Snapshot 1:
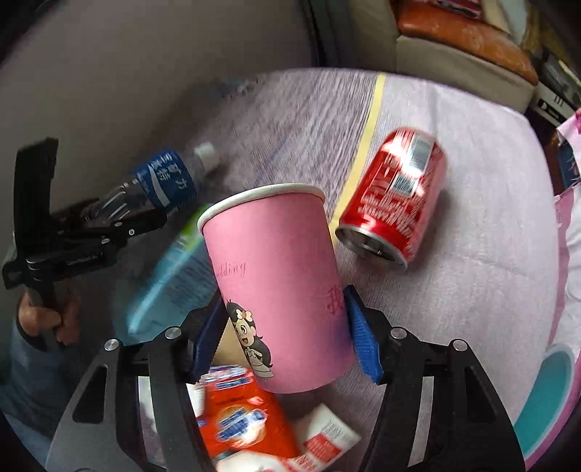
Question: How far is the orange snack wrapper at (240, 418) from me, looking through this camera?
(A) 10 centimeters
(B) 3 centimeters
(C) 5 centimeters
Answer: A

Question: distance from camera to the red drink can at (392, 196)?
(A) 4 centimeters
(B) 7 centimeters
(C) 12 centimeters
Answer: C

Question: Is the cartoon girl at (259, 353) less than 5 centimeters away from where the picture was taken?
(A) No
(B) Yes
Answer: A

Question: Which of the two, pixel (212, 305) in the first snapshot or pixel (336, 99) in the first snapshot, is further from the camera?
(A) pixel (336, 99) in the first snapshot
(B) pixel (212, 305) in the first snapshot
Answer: A

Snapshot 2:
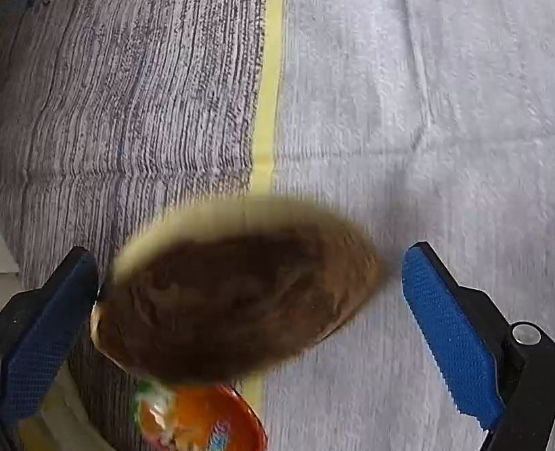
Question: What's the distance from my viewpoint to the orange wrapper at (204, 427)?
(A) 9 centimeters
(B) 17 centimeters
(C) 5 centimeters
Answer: B

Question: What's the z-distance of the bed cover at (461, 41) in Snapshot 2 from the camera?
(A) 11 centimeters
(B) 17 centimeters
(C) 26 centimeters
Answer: B

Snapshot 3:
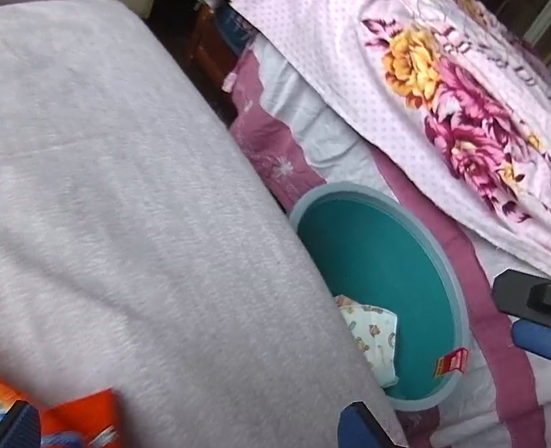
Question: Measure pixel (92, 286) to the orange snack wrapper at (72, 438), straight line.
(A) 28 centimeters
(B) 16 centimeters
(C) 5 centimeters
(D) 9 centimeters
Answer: D

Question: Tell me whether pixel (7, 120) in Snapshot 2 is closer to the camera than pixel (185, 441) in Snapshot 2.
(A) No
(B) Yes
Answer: A

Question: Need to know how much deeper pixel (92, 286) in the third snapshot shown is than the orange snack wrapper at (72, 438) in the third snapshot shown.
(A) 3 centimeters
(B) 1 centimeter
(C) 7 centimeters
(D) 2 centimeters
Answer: C

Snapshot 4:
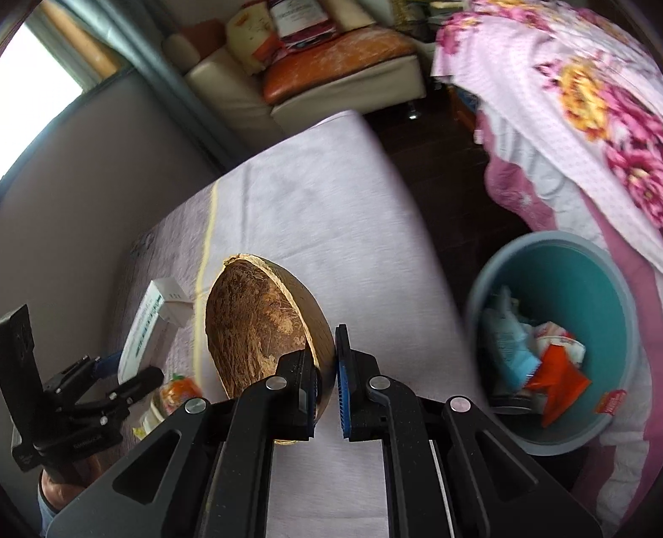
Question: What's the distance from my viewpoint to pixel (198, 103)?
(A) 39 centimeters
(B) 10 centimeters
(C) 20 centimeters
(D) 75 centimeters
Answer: D

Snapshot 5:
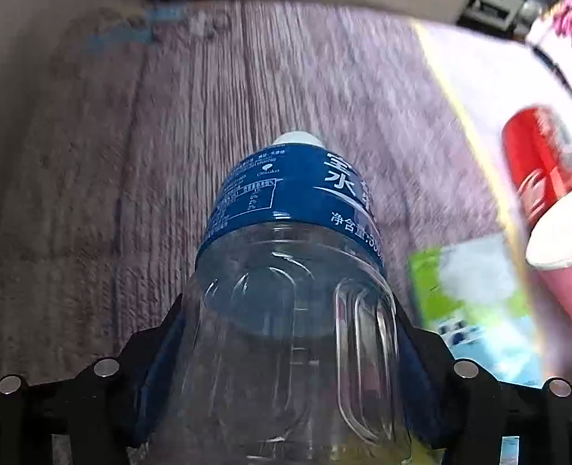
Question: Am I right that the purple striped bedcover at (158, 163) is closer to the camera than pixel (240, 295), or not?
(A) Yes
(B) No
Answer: B

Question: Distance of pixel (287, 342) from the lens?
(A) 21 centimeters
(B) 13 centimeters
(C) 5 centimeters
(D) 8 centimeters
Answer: D

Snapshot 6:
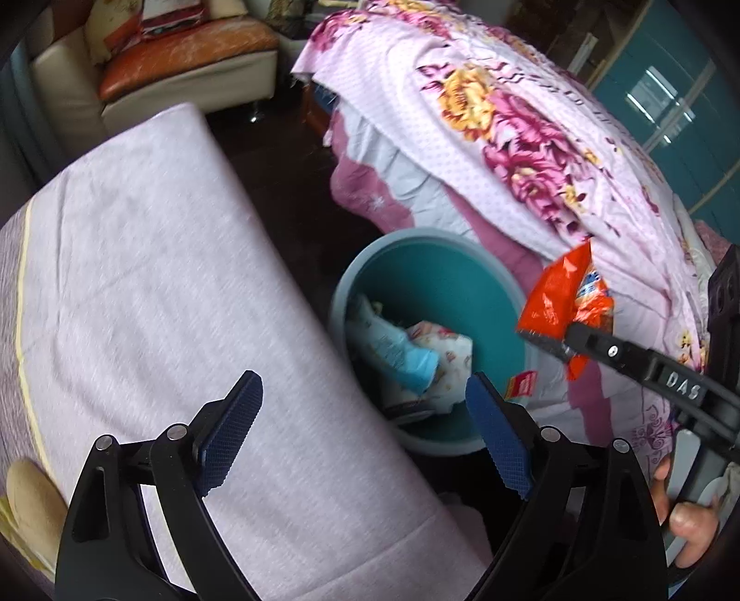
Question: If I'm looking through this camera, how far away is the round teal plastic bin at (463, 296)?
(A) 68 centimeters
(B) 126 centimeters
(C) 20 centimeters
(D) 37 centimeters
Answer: D

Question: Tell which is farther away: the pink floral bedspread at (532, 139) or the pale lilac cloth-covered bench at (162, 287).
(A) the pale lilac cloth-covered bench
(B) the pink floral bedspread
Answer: B

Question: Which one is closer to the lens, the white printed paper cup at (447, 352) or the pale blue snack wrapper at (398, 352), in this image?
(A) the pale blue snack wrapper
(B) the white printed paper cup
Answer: A

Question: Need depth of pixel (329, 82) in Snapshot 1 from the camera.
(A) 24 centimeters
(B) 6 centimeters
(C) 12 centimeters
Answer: A

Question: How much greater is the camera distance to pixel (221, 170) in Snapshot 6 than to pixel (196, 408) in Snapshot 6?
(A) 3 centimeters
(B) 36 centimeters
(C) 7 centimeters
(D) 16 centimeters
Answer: C

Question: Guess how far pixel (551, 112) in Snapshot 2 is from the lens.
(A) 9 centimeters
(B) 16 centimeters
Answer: B

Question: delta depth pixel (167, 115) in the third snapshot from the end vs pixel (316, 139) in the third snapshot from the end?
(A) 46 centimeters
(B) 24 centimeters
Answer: A

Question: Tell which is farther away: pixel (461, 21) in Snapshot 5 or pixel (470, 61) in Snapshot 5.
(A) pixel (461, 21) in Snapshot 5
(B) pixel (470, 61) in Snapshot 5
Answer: A

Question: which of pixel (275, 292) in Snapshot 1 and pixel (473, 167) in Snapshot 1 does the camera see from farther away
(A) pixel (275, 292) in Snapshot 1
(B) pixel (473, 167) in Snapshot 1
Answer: B

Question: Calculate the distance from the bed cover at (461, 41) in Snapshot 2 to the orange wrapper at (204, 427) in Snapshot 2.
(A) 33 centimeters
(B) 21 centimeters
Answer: B

